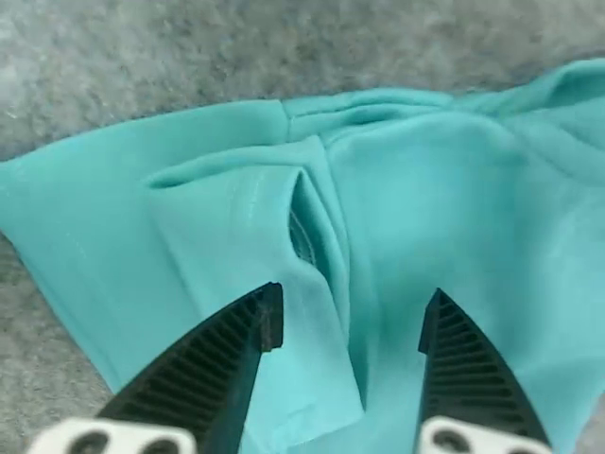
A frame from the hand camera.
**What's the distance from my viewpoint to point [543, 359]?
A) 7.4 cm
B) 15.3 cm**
B

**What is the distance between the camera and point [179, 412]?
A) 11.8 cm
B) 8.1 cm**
B

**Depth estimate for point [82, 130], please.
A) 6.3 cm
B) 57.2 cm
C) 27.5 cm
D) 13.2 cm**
D

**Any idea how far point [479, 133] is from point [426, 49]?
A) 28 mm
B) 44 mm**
A

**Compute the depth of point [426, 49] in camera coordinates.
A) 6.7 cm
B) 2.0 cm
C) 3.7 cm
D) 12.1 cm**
D

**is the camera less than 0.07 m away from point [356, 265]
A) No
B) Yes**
A

